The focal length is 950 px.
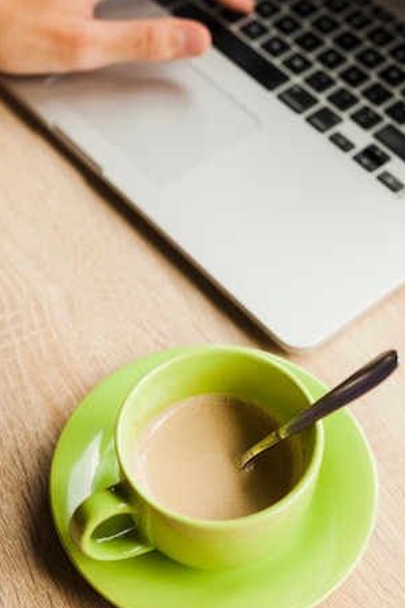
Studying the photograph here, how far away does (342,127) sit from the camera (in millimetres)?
840

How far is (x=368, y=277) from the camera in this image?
75 cm

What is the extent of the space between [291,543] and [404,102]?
44 centimetres

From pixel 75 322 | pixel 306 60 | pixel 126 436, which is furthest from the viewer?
pixel 306 60

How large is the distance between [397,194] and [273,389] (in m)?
0.27

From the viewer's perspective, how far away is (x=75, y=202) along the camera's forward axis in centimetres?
82

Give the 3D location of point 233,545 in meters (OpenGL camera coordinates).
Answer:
(0.02, -0.14, -0.55)

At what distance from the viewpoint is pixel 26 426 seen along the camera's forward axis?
689 mm

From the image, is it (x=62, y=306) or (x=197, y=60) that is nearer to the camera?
(x=62, y=306)

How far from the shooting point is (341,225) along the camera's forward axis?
0.78 meters

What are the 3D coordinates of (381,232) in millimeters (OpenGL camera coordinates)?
(144, 58, -773)

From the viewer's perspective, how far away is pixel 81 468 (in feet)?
2.07

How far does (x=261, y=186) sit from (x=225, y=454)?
29 centimetres

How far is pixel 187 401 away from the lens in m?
0.62

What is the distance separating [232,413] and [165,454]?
0.17ft

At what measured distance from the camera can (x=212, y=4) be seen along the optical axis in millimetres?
950

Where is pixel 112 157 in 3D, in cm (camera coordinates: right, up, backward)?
(-8, 13, -82)

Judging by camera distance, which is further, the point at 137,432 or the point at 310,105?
the point at 310,105

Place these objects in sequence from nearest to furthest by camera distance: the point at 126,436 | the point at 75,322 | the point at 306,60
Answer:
the point at 126,436 < the point at 75,322 < the point at 306,60

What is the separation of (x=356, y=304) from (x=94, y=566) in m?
0.28

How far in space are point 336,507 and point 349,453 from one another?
39 millimetres

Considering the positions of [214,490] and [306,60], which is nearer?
[214,490]

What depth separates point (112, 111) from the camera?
854mm
